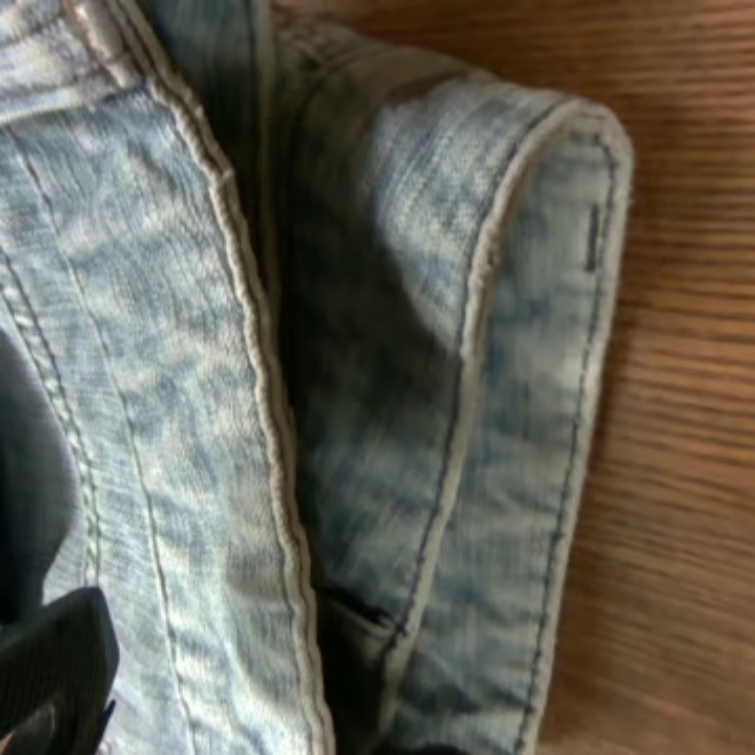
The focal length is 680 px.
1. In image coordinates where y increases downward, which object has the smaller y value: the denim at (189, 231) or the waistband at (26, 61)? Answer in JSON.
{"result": "the waistband"}
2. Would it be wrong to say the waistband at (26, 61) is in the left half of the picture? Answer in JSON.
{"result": "no"}
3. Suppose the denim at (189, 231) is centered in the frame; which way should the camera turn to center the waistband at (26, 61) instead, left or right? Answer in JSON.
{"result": "left"}
